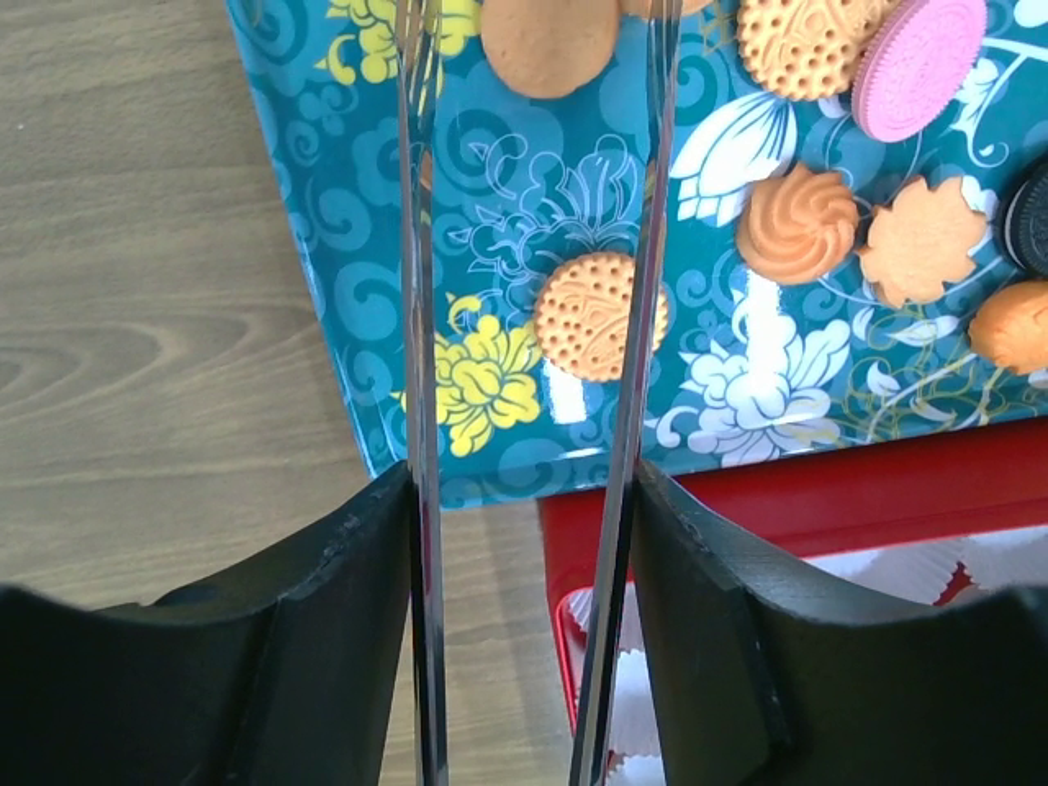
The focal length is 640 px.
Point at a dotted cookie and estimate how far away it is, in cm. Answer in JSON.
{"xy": [591, 315], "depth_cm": 22.8}
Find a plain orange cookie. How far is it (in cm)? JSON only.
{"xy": [549, 35], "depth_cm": 19.4}
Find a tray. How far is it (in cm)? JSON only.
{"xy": [328, 213], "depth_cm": 22.4}
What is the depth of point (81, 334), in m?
0.243
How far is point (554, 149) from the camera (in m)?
0.217
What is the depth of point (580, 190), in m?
0.223
